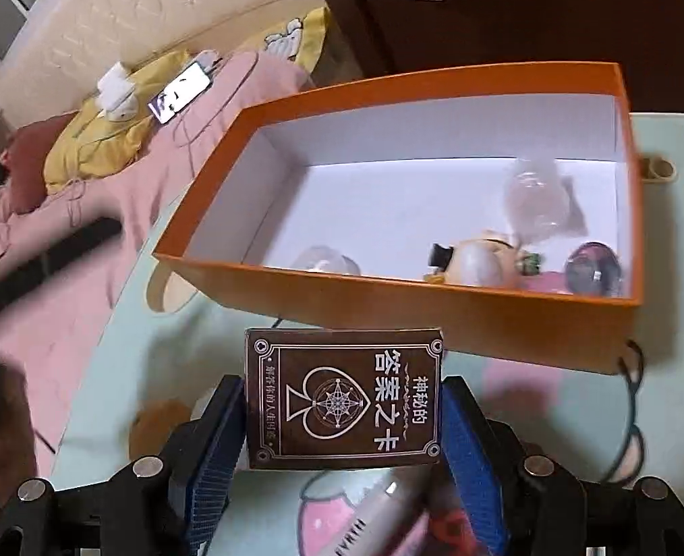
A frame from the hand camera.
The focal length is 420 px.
<question>Q: distance between the white tube at (358, 544) and the orange box at (409, 301)? Reply in plain English.</question>
<answer>The white tube at (358, 544) and the orange box at (409, 301) sit about 10.2 centimetres from each other.</answer>
<question>Q: distance between the phone at (180, 94) and the dark pouch at (459, 544)? Reply in plain English.</question>
<answer>The phone at (180, 94) and the dark pouch at (459, 544) sit about 95.5 centimetres from each other.</answer>
<question>Q: distance between the small figurine at (472, 260) and the dark ball at (591, 267)? Reply in plain English.</question>
<answer>The small figurine at (472, 260) and the dark ball at (591, 267) sit about 5.2 centimetres from each other.</answer>
<question>Q: distance between the surface at (447, 245) and the brown card box at (342, 397)? Reply in plain English.</question>
<answer>The surface at (447, 245) and the brown card box at (342, 397) sit about 13.9 centimetres from each other.</answer>
